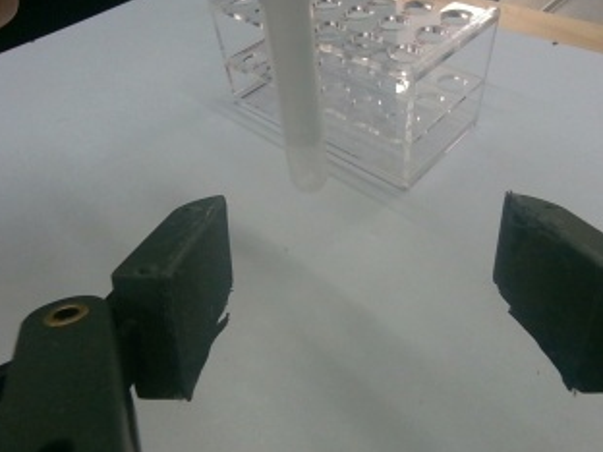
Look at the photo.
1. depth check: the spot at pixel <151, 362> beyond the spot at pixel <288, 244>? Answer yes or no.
No
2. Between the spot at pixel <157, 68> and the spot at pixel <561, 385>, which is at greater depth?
The spot at pixel <157, 68>
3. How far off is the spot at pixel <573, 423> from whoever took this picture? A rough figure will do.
15 centimetres
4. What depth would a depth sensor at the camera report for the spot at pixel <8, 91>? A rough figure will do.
35 centimetres
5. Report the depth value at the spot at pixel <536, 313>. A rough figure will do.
9 centimetres
